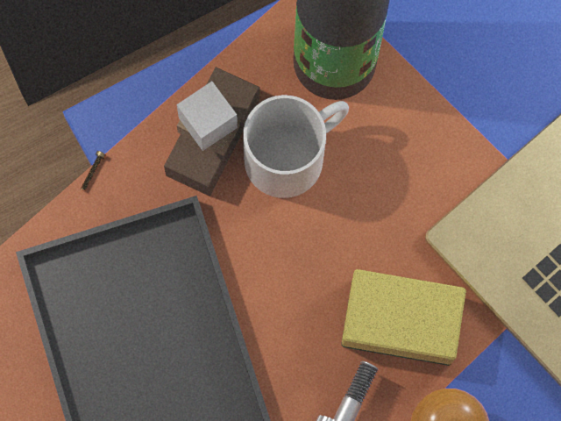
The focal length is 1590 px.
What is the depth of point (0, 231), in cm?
227.3
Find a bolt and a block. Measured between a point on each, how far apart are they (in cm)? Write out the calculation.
Bolt: pixel (93, 169), depth ≈ 163.3 cm
Block: pixel (207, 116), depth ≈ 154.8 cm
Difference across the image ≈ 13.1 cm
Depth difference = 163.3 - 154.8 = 8.5 cm
Straight-line distance = √(difference across the image² + depth difference²) = √(13.1² + 8.5²) = 15.6 cm
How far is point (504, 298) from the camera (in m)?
1.600
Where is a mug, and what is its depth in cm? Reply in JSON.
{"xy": [287, 144], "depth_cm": 164.7}
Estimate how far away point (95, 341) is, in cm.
159.2
